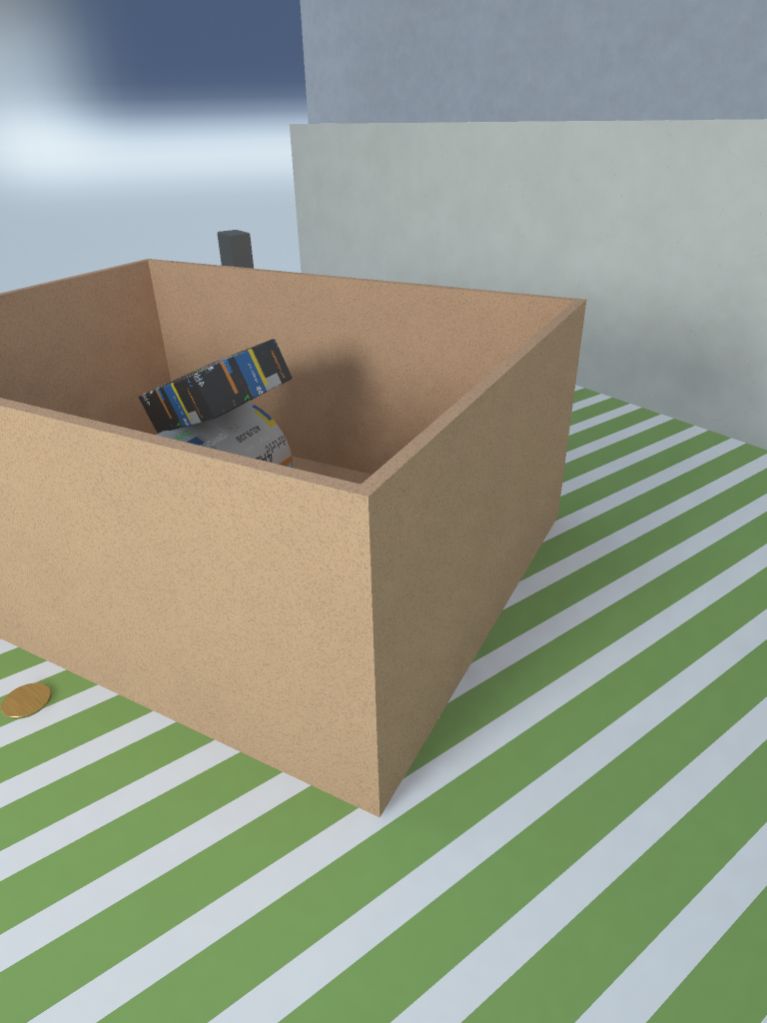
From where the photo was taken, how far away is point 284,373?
460mm

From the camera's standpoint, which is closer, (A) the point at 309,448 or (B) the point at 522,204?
(A) the point at 309,448

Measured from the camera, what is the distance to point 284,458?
1.680ft

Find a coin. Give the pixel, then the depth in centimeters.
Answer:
(26, 700), 37.2 centimeters

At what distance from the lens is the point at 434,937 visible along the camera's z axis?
0.263 meters

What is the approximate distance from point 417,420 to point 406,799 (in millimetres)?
314

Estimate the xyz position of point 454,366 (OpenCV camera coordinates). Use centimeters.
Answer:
(5.4, -11.1, 50.9)

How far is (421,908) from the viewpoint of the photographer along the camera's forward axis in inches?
10.73

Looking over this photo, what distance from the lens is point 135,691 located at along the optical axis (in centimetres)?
36.7

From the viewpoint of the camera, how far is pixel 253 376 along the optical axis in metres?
0.443

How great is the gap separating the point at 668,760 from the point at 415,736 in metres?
0.126

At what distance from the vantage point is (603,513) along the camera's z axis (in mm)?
536

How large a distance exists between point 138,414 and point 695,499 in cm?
50.6

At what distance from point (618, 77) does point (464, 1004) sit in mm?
4010

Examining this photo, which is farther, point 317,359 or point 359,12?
point 359,12

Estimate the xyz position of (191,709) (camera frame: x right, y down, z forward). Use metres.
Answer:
(-0.100, 0.103, 0.346)

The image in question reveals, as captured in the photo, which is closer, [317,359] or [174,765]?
[174,765]

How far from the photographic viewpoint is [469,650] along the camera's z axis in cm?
38.4
